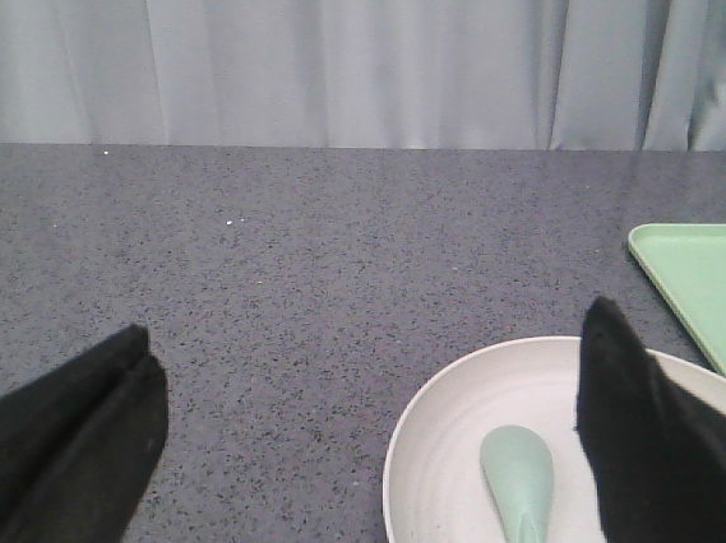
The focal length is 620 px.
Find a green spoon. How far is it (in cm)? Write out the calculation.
Position in the image: (516, 458)
Edges: (494, 499), (550, 499)
Apparent size = 550 - 494 = 56 px
Physical size: about 2.7 cm
Depth = focal length * physical size / apparent size = 620 * 2.7 / 56 = 29.9 cm
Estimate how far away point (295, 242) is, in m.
0.535
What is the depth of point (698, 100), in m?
0.724
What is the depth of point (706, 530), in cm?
7.2
